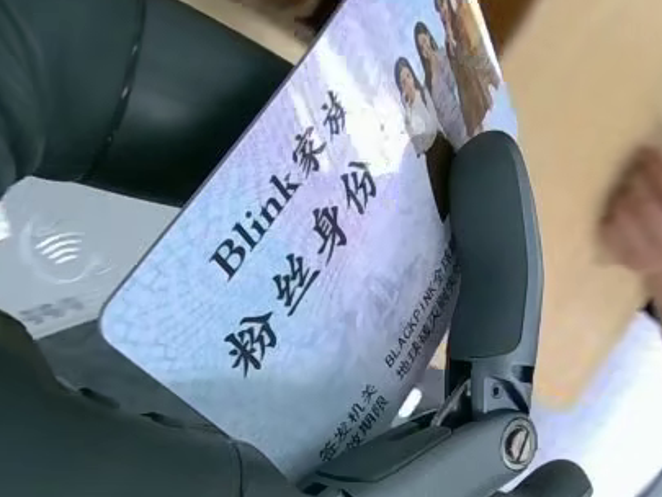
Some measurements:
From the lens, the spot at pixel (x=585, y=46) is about 46.4 centimeters away.
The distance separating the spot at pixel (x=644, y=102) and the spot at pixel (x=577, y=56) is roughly 9.8 centimeters.
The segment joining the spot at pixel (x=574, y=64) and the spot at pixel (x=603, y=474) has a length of 265.4 centimeters.
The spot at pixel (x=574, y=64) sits 46.5 centimeters from the camera.
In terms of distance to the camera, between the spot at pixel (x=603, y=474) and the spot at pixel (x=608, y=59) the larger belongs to the spot at pixel (x=603, y=474).
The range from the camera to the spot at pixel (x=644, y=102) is 52.4 centimeters.
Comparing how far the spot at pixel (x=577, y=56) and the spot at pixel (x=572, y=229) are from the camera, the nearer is the spot at pixel (x=577, y=56).
